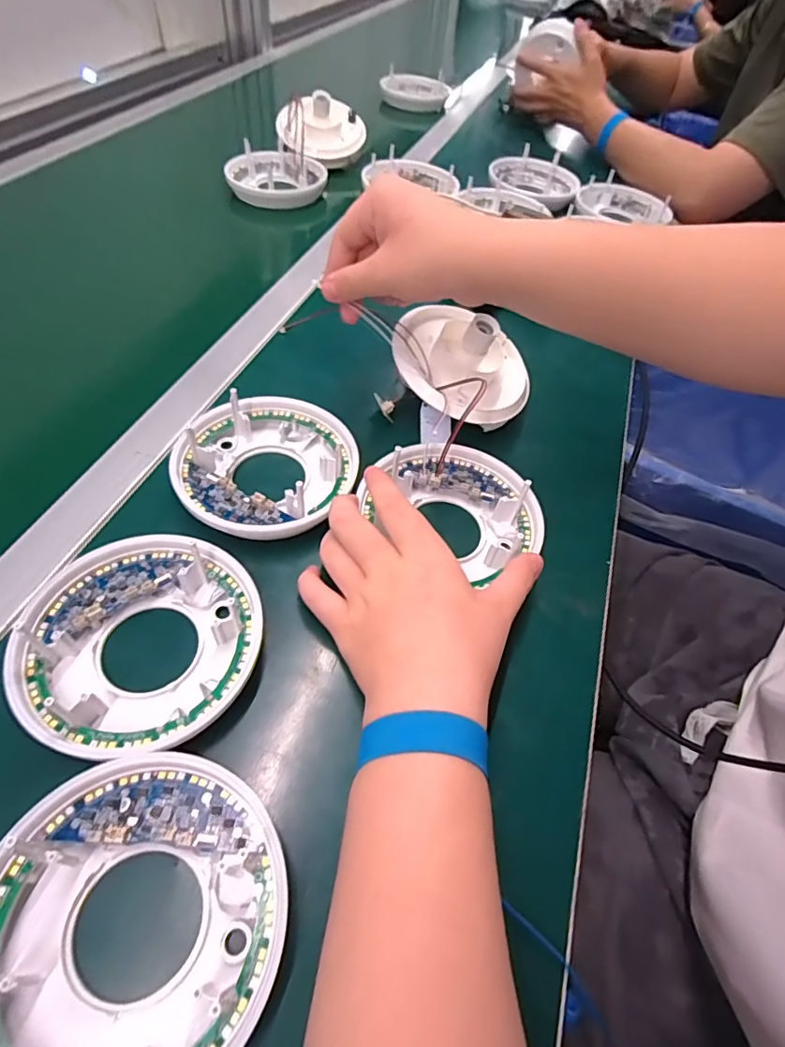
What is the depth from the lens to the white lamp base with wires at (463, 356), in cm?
43.7
